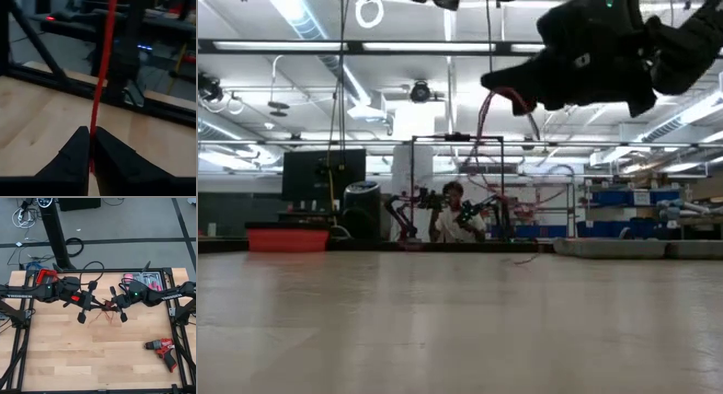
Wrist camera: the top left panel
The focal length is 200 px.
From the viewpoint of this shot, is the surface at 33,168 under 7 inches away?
no
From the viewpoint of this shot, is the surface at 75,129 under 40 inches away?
yes
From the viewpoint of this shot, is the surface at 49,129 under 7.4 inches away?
no
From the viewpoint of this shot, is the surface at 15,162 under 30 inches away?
yes
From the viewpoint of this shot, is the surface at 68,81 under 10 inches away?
no
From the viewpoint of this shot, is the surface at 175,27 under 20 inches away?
no
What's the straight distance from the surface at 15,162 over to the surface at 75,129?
About 6.0 inches apart.
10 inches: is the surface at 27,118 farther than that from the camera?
yes
